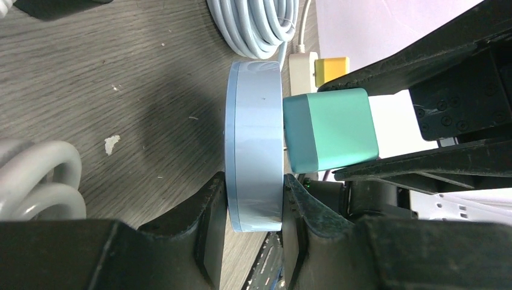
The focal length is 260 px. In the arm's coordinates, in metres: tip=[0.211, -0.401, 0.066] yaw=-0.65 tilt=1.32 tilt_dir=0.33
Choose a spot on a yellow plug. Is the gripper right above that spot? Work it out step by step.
Yellow plug: pixel (331, 67)
Where the gripper would land: (180, 175)
Offset right in the picture ~ 0.235 m
Offset up in the picture ~ 0.141 m
Picture right, in the arm's axes = (cos(yaw), sin(yaw)) = (cos(-0.65), sin(-0.65)) = (0.796, -0.605)
Picture up, in the arm's axes = (-sin(yaw), cos(yaw)) = (0.605, 0.796)
Move = offset right * picture right + offset up * picture up = 0.235 * (0.796, -0.605) + 0.141 * (0.605, 0.796) = (0.272, -0.030) m
New position = tip + move = (0.211, -0.401) + (0.272, -0.030) = (0.483, -0.431) m
Distance to move = sqrt(0.272**2 + (-0.030)**2) = 0.274 m
Lined up (within 0.02 m)? 0.274 >= 0.02, so no
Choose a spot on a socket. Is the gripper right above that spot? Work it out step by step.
Socket: pixel (301, 60)
Where the gripper would land: (180, 175)
Offset right in the picture ~ 0.210 m
Offset up in the picture ~ 0.148 m
Picture right, in the arm's axes = (cos(yaw), sin(yaw)) = (cos(-0.65), sin(-0.65)) = (0.796, -0.605)
Picture up, in the arm's axes = (-sin(yaw), cos(yaw)) = (0.605, 0.796)
Move = offset right * picture right + offset up * picture up = 0.210 * (0.796, -0.605) + 0.148 * (0.605, 0.796) = (0.257, -0.009) m
New position = tip + move = (0.211, -0.401) + (0.257, -0.009) = (0.468, -0.410) m
Distance to move = sqrt(0.257**2 + (-0.009)**2) = 0.257 m
Lined up (within 0.02 m)? 0.257 >= 0.02, so no
